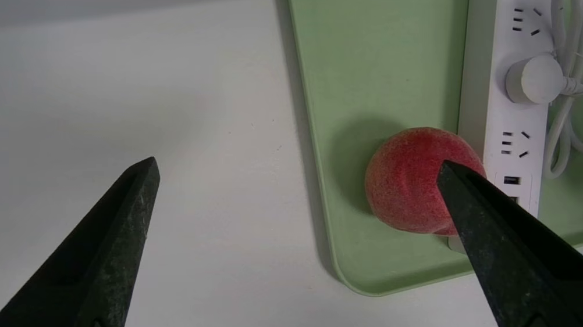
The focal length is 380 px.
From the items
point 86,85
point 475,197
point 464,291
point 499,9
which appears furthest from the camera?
point 464,291

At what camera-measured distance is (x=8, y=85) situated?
23.0 centimetres

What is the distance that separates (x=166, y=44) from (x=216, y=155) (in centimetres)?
8.2

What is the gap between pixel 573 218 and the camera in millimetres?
317

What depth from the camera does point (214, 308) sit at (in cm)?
25.6

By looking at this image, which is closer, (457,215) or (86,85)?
(457,215)

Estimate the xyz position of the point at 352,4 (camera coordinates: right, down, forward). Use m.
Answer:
(0.043, -0.113, 0.276)

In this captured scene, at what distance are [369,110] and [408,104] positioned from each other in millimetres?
31

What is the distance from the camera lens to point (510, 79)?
261mm

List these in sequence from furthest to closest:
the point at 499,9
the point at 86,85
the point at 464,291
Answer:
the point at 464,291 > the point at 499,9 > the point at 86,85

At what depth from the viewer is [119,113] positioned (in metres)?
0.244

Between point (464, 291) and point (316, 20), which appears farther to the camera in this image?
point (464, 291)

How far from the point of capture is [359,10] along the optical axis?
277mm

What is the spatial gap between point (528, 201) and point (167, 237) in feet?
0.831

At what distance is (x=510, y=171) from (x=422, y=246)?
3.17 inches

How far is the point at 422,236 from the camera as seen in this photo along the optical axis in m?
0.289

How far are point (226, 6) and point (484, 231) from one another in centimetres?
22.3

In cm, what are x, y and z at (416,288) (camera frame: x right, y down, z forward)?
(9.6, 9.7, 29.0)

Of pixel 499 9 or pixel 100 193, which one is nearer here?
pixel 100 193

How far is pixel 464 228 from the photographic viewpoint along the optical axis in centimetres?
11.2

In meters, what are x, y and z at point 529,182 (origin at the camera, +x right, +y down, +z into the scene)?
(0.167, 0.013, 0.272)

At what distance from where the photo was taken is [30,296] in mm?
67
